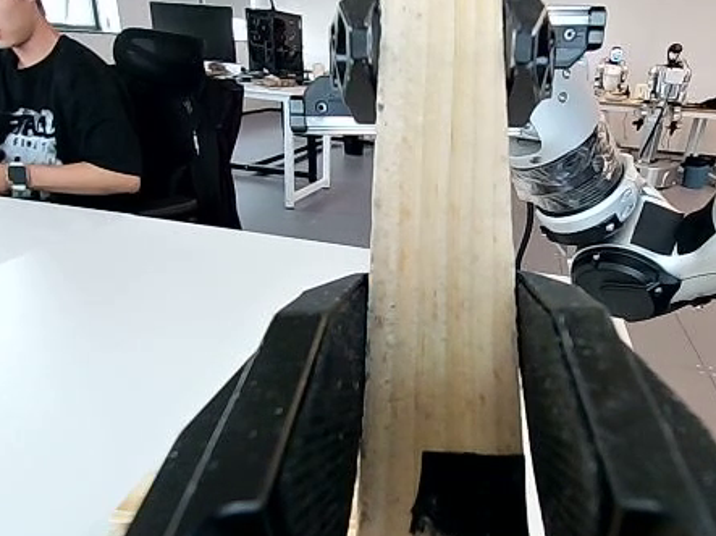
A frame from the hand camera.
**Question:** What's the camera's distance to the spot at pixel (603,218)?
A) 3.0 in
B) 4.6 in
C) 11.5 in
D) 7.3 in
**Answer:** C

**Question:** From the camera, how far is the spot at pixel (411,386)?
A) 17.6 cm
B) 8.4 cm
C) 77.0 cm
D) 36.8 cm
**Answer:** B

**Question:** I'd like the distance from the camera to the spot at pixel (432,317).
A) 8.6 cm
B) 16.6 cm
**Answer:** A

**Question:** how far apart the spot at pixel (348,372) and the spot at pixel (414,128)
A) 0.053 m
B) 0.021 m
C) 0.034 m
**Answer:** A

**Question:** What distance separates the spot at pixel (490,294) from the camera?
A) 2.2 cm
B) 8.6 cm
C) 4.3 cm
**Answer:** B

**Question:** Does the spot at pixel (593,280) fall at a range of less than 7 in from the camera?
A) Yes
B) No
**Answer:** B

